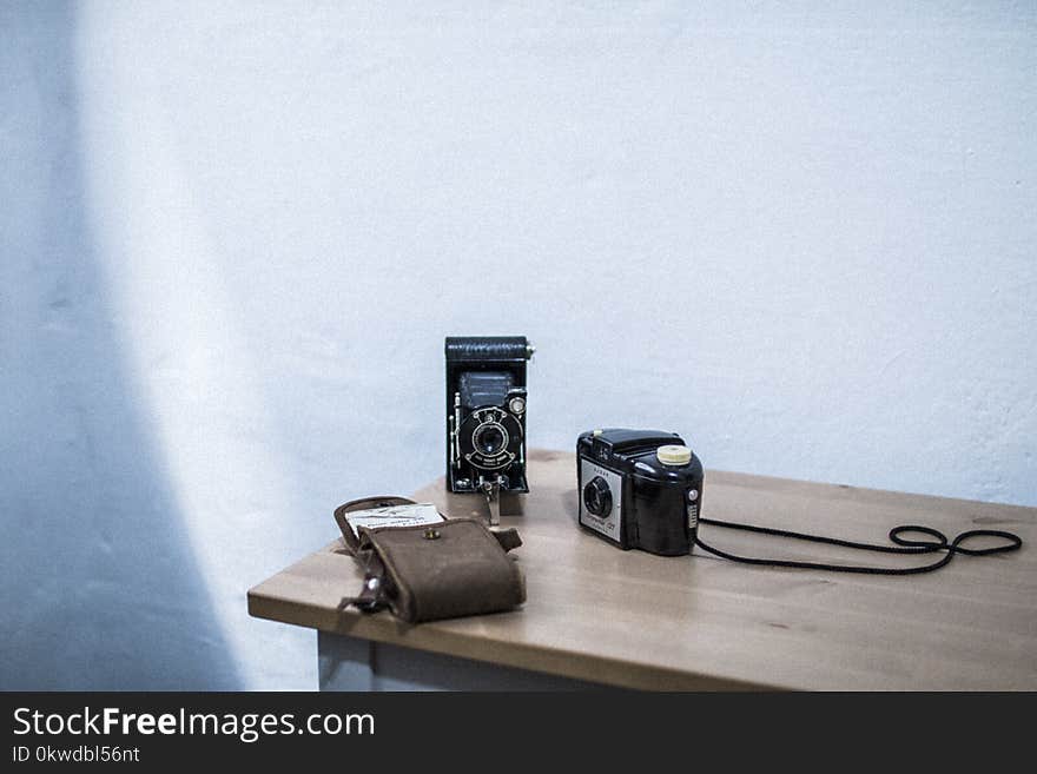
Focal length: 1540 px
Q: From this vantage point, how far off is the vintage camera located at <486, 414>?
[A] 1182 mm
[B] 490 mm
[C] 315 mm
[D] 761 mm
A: [A] 1182 mm
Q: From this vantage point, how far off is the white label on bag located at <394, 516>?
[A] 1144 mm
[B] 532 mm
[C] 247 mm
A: [A] 1144 mm
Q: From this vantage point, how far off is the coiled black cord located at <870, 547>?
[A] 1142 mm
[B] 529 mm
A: [A] 1142 mm
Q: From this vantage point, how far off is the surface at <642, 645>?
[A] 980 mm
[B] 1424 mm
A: [A] 980 mm
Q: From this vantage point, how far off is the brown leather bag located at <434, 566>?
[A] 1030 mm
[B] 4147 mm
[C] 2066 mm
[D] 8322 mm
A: [A] 1030 mm
